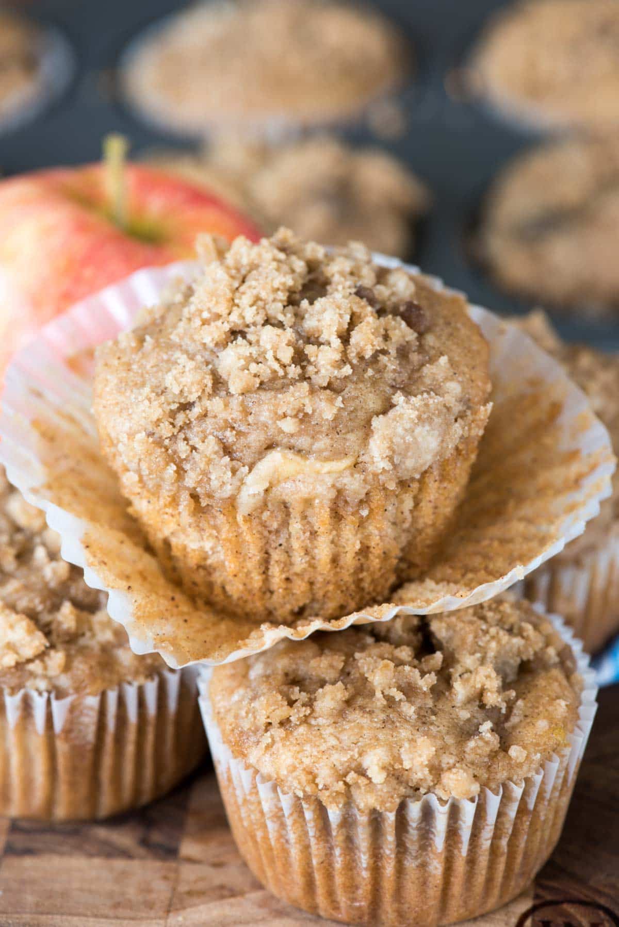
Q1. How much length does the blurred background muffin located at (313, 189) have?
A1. 7.5 centimetres.

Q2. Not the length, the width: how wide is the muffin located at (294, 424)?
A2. 6.3 centimetres.

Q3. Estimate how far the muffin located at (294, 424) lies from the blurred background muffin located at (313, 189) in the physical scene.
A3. 20.3 centimetres.

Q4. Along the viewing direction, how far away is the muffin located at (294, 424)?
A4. 25.2 centimetres.

